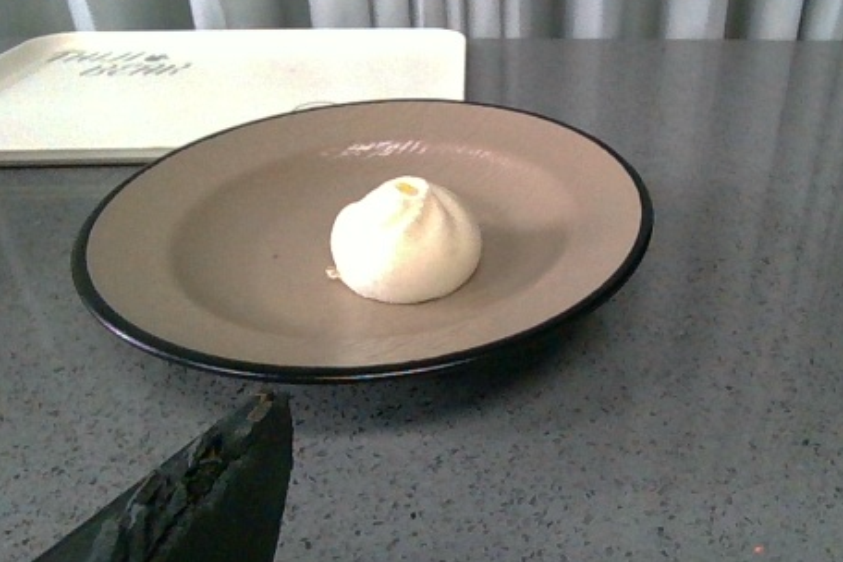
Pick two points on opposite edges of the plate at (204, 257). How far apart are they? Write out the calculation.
True size ≈ 21.2 cm
Edge pixels: (72, 269), (652, 211)
Size in the image = √((652 − 72)² + (269 − 211)²) = 583 px
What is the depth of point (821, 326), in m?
0.311
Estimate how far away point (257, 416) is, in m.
0.089
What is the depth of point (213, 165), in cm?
34.3
